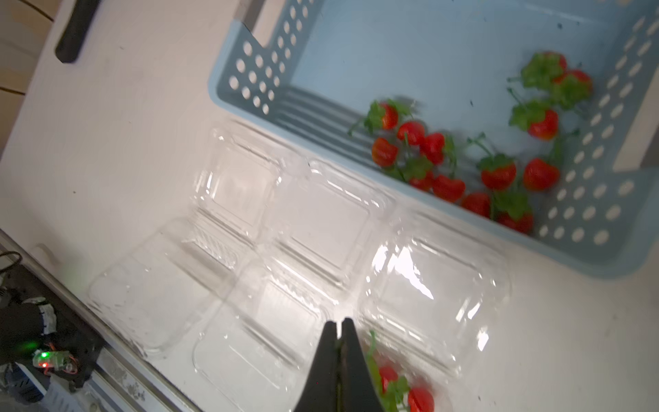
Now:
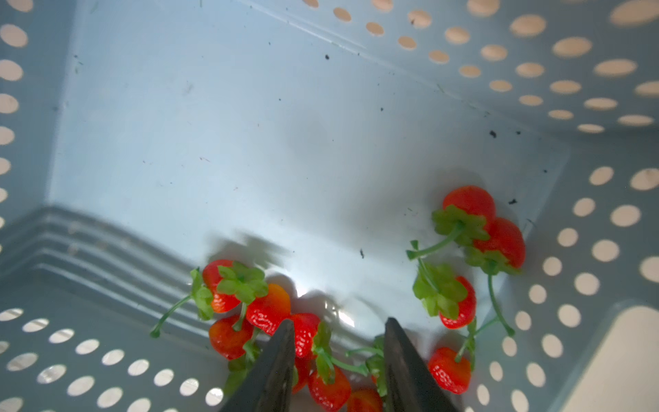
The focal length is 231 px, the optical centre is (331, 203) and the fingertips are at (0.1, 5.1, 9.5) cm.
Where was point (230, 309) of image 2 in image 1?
[390, 128]
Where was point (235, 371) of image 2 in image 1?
[386, 172]
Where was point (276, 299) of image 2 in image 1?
[417, 127]
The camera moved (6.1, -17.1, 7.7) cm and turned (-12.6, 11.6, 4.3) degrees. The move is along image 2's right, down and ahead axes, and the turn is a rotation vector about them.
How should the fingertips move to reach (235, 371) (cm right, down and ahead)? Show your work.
Same point in image 1: (386, 172)
Lens distortion: small
Without the rotation = (386, 172) rotated by (12.6, -11.6, -4.3) degrees = (335, 117)
Parallax in y = 117 - 371 = -254 px
Pixels from centre = 117 - 203 = -86 px
Depth = (focal length * move down - pixels from centre * move ahead) / parallax = (231 * (-17.1) - (-86) * 7.7) / (-254) = (-3950.1 - (-662.2)) / (-254) = -3287.9 / (-254) = 12.9 cm
Right of the camera ~ -5.4 cm
Down from the camera ~ 8.7 cm
From the fingertips = (right, down, depth) - fingertips = (-5.4, 8.7, 12.9) - (0.1, 5.1, 9.5) = (-5.5, 3.6, 3.4) cm
Between the fingers? no
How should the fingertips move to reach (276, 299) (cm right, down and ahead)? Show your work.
Same point in image 1: (417, 127)
Lens distortion: small
Without the rotation = (417, 127) rotated by (12.6, -11.6, -4.3) degrees = (365, 66)
Parallax in y = 66 - 299 = -233 px
Pixels from centre = 66 - 203 = -137 px
Depth = (focal length * move down - pixels from centre * move ahead) / parallax = (231 * (-17.1) - (-137) * 7.7) / (-233) = (-3950.1 - (-1054.9)) / (-233) = -2895.2 / (-233) = 12.4 cm
Right of the camera ~ -2.9 cm
Down from the camera ~ 4.8 cm
From the fingertips = (right, down, depth) - fingertips = (-2.9, 4.8, 12.4) - (0.1, 5.1, 9.5) = (-3.0, -0.3, 2.9) cm
Between the fingers? no
